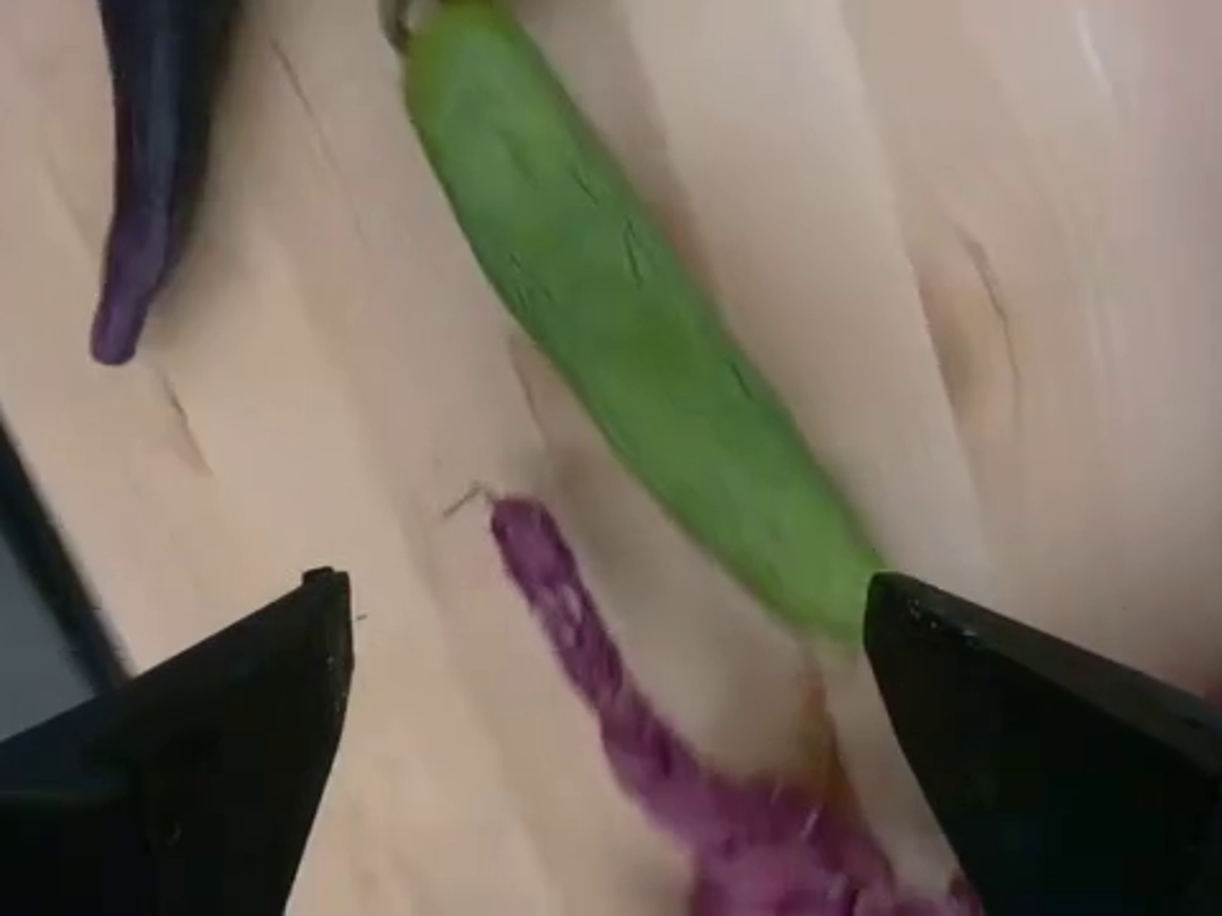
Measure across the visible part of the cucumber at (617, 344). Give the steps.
Real size ~ 3.1 cm
Opposite edges: (566, 380), (697, 290)
Size in the image = sqrt((697 - 566)**2 + (380 - 290)**2) = 159 px
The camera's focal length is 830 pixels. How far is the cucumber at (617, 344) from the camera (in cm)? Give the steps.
Distance from the camera = focal length * real size / size in the image = 830 * 3.1 / 159 = 16.2 cm
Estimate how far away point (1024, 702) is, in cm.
7.7
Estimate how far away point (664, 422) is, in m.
0.168
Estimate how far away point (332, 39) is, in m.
0.190
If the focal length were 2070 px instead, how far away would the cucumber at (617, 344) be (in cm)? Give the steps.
Distance from the camera = focal length * real size / size in the image = 2070 * 3.1 / 159 = 40.4 cm
